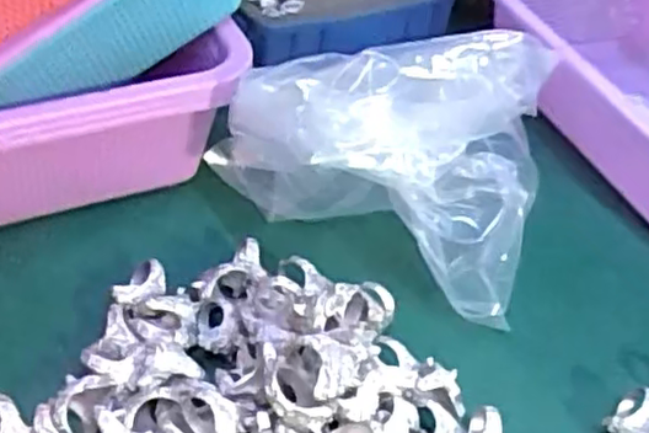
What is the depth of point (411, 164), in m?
0.39
